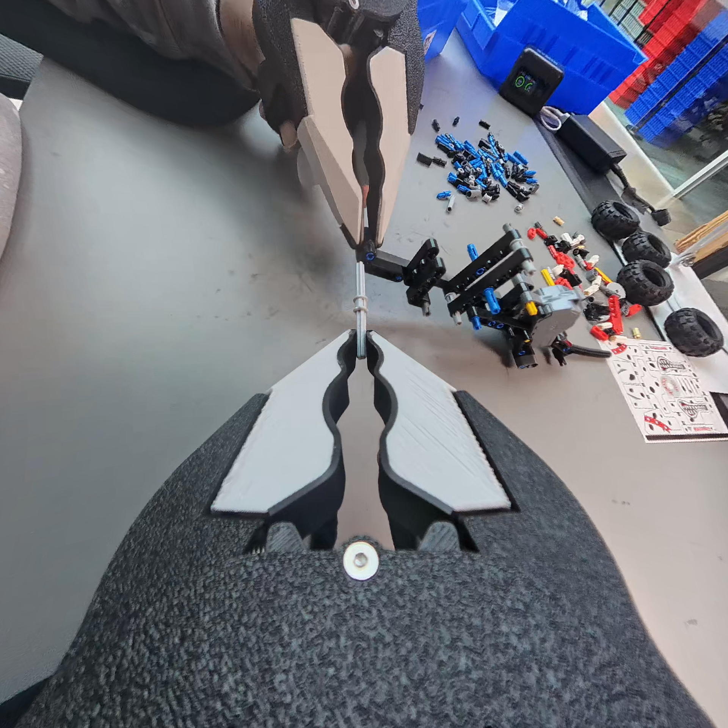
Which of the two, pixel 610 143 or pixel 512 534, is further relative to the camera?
pixel 610 143

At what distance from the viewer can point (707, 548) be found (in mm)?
231

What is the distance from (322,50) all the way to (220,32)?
115mm

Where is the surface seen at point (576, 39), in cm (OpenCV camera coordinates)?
(33.3, -50.9, 47.9)

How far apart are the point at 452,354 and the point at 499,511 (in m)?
0.174

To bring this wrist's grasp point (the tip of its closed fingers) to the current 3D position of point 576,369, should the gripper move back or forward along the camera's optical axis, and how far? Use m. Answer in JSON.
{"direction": "forward", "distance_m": 0.118}

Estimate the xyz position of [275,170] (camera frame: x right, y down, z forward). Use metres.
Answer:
(-0.072, -0.157, 0.249)

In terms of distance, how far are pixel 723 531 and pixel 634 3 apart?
19.566 feet

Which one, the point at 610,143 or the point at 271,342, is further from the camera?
the point at 610,143

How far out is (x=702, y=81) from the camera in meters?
3.088

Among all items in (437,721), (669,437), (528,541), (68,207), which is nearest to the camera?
(437,721)

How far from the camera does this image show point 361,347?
14.1cm

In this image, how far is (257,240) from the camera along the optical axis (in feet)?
0.696

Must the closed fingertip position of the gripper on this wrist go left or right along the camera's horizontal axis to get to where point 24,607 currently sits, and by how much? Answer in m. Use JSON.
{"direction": "left", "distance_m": 0.121}

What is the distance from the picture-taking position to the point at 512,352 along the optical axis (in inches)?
9.17

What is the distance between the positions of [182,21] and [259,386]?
253mm

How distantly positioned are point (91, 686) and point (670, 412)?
41.0 cm

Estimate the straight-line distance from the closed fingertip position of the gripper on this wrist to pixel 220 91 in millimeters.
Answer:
254

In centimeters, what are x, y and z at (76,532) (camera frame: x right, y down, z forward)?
(-11.4, 6.7, 12.1)

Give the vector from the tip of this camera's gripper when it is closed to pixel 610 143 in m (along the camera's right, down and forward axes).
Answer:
(0.404, -0.347, 0.347)

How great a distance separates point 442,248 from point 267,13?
0.190m

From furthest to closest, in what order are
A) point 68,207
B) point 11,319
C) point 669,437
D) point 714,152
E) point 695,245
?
point 714,152 > point 695,245 > point 669,437 > point 68,207 > point 11,319

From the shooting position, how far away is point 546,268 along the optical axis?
324 mm

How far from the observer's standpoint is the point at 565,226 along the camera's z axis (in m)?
0.381

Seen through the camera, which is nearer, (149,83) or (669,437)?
(149,83)

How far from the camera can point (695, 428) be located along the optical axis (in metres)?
0.290

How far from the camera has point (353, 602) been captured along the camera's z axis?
4.7 centimetres
